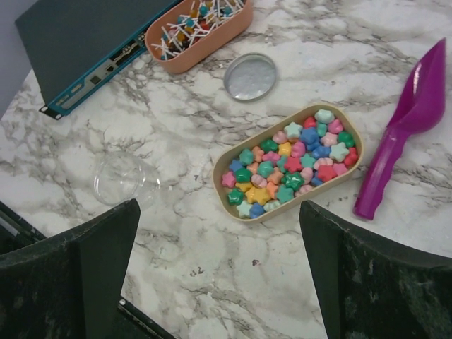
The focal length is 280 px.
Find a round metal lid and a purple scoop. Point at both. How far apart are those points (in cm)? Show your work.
Round metal lid: at (250, 77), depth: about 44.5 cm
Purple scoop: at (421, 106), depth: about 30.1 cm
Difference in the image plane: about 19.4 cm
Depth difference = 44.5 - 30.1 = 14.4 cm
Distance = sqrt(difference in the image plane^2 + depth difference^2) = sqrt(19.4^2 + 14.4^2) = 24.2 cm
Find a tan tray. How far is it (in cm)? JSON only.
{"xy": [222, 165], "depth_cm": 38.8}
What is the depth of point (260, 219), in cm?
34.5
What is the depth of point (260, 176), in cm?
37.1
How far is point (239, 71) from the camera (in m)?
0.45
